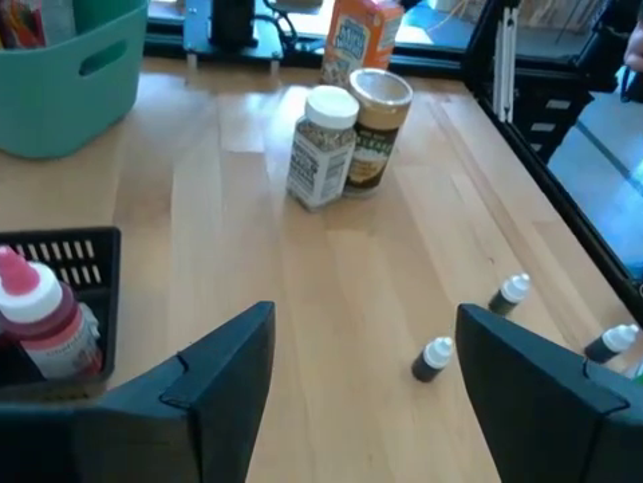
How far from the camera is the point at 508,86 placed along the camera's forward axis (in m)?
0.613

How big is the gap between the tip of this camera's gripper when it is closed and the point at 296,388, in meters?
0.214

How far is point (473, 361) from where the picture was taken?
0.094m

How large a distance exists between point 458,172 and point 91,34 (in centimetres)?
39.5

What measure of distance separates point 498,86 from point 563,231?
0.250 meters

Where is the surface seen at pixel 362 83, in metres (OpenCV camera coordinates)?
(0.036, -0.137, 0.379)

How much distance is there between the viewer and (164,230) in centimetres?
37.7

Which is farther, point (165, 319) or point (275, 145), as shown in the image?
point (275, 145)

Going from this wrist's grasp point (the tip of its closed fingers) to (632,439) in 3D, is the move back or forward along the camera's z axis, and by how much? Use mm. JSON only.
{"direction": "back", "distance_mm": 58}

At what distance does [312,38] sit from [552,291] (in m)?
0.465

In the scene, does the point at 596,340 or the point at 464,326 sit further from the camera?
the point at 596,340

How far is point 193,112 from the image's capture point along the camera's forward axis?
0.497 meters

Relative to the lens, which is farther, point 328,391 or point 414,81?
point 414,81

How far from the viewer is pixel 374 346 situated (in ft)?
1.109

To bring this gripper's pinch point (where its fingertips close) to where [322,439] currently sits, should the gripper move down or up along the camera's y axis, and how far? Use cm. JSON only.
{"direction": "down", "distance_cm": 11.1}

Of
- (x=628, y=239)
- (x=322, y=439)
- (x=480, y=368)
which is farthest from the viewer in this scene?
(x=628, y=239)

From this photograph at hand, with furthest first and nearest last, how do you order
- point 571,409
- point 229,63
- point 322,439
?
point 229,63, point 322,439, point 571,409

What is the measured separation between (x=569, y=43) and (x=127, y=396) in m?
3.967

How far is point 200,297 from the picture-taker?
0.340 m

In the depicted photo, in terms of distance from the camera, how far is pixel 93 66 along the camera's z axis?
0.390 m

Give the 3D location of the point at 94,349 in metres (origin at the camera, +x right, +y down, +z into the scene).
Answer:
(-0.142, 0.067, 0.269)

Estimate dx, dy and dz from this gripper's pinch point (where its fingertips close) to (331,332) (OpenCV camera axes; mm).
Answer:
(-3, 51, 230)

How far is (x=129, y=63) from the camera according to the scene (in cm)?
42.0

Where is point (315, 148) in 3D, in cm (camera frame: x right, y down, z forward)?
(-0.5, -7.9, 37.0)

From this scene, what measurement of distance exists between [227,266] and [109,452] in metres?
0.328

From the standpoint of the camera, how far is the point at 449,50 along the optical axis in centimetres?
67.7

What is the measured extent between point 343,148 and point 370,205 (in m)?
0.087
